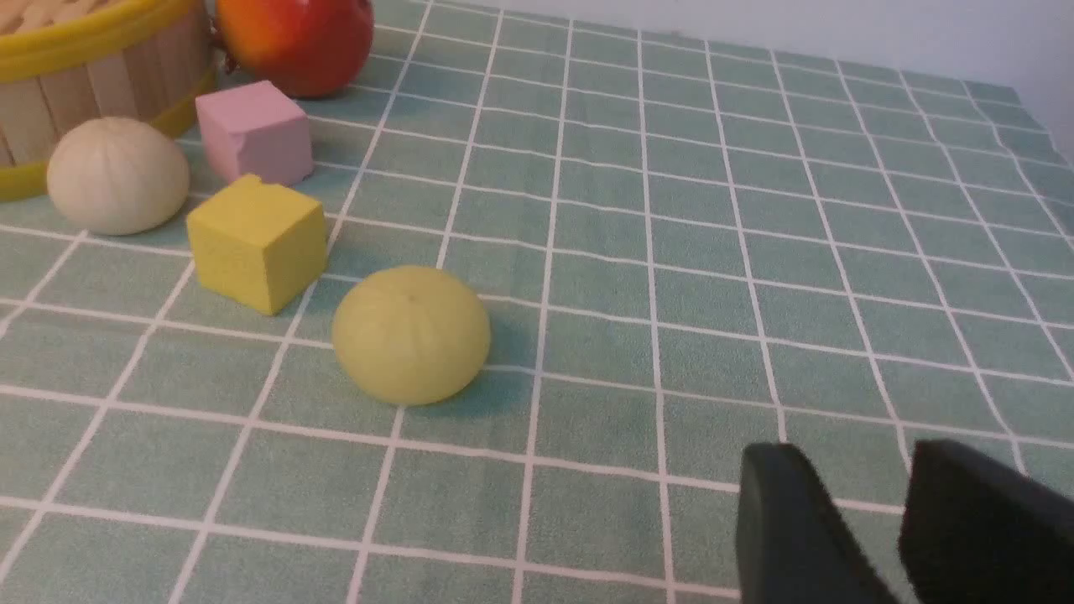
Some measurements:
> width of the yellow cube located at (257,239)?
5.4 centimetres
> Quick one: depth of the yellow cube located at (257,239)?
27.8 centimetres
